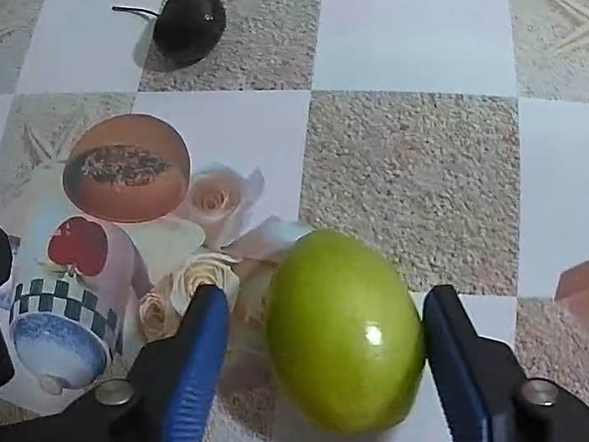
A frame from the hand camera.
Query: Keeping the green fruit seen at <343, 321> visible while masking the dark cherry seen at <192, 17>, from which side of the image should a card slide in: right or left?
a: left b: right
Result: a: left
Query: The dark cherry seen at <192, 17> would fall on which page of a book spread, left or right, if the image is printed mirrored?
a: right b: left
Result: a: right
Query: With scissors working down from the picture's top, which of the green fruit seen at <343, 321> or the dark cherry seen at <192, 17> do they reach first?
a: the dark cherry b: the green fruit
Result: a: the dark cherry
